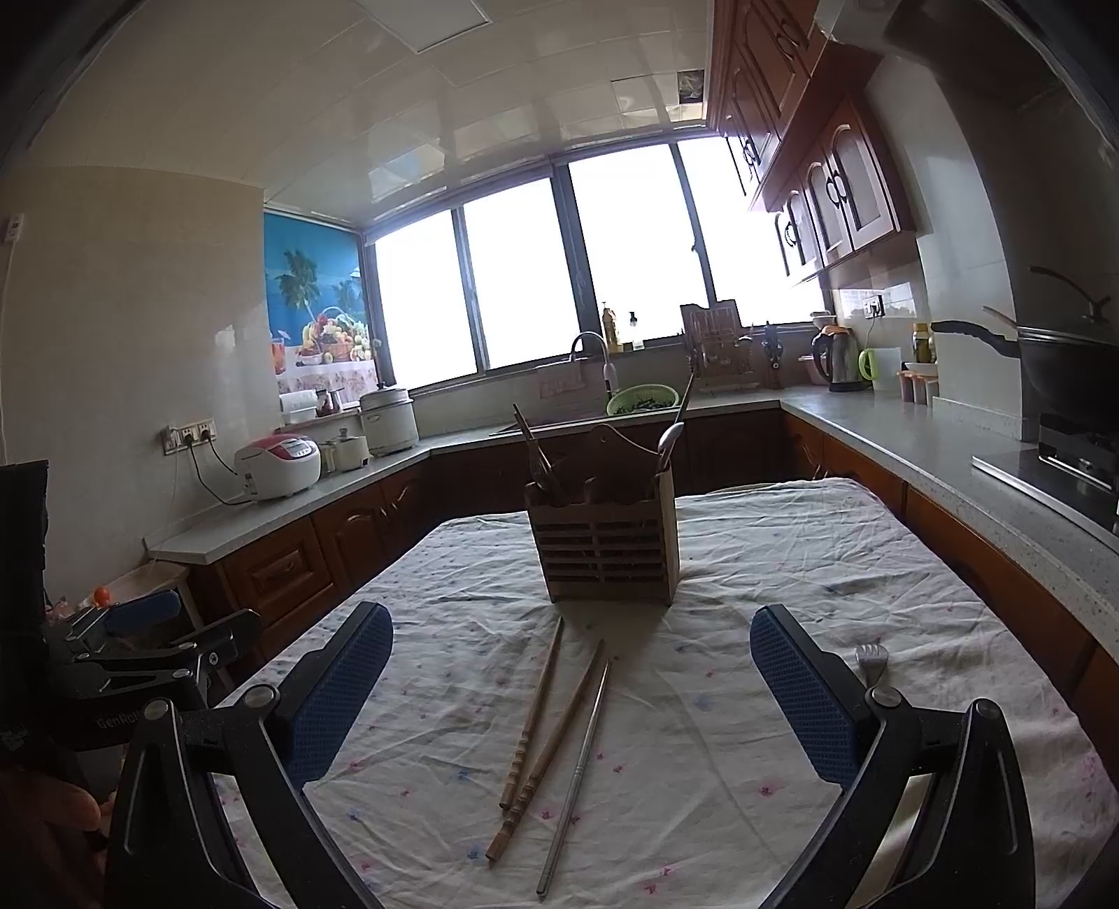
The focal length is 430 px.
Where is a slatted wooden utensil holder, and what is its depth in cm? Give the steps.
Pixel: (600, 550)
Endpoints: (594, 427), (608, 600)
Apparent size = √((608 - 594)² + (600 - 427)²) = 174 px
Actual size ≈ 19.2 cm
Distance from the camera = focal length × actual size / apparent size = 430 × 19.2 / 174 = 47.4 cm
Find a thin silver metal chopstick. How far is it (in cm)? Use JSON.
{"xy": [592, 724], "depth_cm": 28.4}
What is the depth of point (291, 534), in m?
1.058
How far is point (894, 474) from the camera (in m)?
0.555
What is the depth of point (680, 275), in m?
2.031
